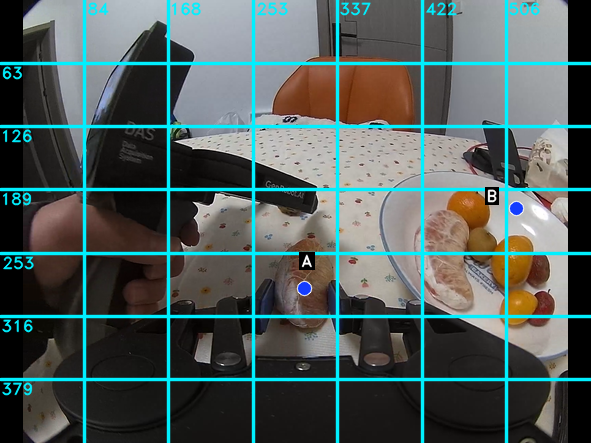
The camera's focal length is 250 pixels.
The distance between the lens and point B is one hundred ninety-three millimetres.
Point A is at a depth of one hundred twenty-five millimetres.
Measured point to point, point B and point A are two hundred thirty-four millimetres apart.
